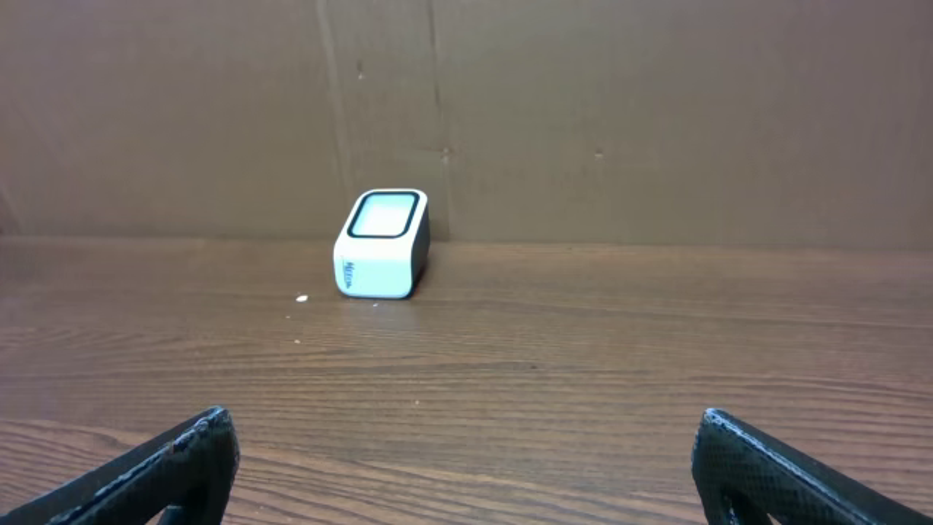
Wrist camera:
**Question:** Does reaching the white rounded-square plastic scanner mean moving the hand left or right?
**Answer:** left

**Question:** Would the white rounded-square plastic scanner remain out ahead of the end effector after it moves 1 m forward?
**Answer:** no

